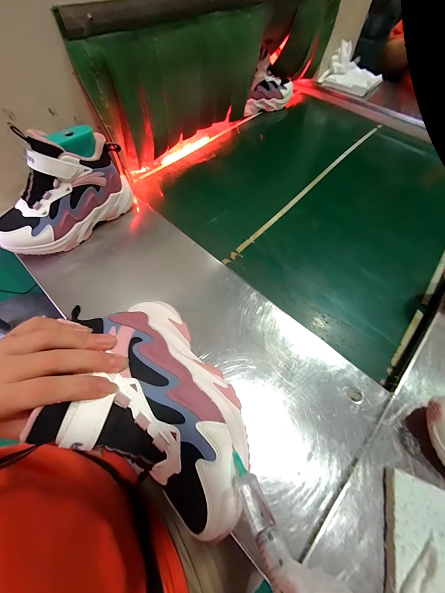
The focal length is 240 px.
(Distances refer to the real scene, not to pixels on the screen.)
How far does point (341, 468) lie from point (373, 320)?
0.769 ft

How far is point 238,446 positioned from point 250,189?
3.207 feet

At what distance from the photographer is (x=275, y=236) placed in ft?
1.590

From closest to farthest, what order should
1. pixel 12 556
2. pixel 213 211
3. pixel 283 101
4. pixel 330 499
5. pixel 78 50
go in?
pixel 12 556 → pixel 330 499 → pixel 78 50 → pixel 213 211 → pixel 283 101

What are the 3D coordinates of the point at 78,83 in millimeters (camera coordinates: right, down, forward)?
(-224, -333, 371)

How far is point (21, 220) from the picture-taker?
0.367 meters

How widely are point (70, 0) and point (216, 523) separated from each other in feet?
1.977

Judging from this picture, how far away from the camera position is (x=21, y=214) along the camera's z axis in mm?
372

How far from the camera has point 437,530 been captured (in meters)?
0.224

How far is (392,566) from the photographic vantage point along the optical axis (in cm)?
21.2

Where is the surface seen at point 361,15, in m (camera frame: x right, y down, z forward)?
(0.453, -0.919, 0.777)

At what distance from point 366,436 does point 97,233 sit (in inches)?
20.30

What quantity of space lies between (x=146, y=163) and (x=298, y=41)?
57.3 centimetres

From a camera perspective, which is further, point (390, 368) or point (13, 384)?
point (390, 368)

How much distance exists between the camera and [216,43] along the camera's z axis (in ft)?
1.551

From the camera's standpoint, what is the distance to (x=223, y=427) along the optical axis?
0.203 m

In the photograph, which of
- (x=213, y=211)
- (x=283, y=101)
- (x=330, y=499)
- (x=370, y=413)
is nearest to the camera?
(x=330, y=499)

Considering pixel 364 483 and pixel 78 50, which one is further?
pixel 78 50

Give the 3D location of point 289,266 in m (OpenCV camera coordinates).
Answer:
(0.130, -0.058, 0.460)

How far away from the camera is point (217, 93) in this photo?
0.548 metres

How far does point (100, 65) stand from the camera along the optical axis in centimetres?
35.9

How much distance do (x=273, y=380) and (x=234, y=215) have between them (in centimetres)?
57.9
